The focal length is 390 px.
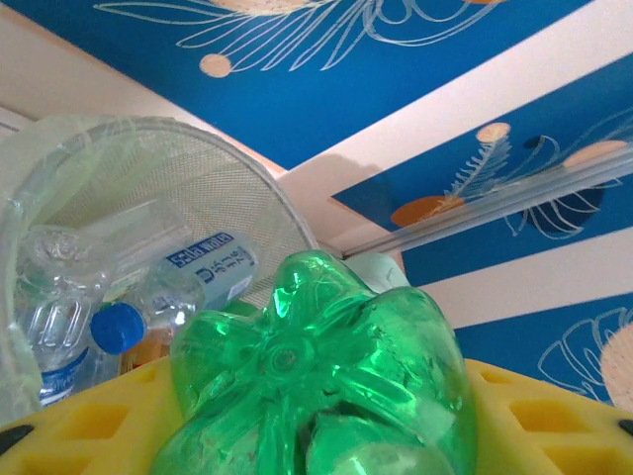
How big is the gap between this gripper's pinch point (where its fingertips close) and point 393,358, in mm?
23

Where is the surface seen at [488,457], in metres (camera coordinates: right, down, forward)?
(0.033, 0.043, 0.074)

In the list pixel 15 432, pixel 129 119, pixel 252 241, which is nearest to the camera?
pixel 15 432

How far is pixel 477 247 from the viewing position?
2.794 ft

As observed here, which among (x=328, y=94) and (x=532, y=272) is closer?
(x=328, y=94)

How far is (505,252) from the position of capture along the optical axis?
81.1cm

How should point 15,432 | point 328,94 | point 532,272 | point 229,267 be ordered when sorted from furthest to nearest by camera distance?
point 532,272 > point 328,94 > point 229,267 > point 15,432

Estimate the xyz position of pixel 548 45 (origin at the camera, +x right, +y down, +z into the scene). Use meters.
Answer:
(0.290, -0.241, 0.483)

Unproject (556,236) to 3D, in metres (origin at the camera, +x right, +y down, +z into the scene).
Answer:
(0.472, -0.002, 0.761)

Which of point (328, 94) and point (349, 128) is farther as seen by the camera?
point (349, 128)

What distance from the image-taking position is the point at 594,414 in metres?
0.070

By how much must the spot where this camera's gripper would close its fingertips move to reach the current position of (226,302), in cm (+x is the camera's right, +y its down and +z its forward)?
(-8.1, 2.2, 24.5)

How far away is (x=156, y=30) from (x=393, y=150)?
39.0 centimetres

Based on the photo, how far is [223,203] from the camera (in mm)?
373

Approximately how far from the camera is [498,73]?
1.700 ft

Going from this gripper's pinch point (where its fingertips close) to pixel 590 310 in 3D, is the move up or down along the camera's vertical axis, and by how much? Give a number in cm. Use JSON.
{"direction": "down", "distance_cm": 9.8}

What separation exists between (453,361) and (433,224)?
85.6 centimetres

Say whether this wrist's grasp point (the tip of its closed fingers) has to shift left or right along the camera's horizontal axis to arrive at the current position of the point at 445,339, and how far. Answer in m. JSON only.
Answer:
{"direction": "right", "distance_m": 0.026}

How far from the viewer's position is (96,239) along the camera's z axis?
0.919ft

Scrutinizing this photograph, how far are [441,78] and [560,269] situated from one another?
1.535ft

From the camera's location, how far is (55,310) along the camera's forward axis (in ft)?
0.776

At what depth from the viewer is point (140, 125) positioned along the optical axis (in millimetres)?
261

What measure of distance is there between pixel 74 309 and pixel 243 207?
0.558ft

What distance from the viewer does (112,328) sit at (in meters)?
0.256

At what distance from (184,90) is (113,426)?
1.622 ft

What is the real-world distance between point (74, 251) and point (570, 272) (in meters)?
0.801

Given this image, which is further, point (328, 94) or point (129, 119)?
point (328, 94)
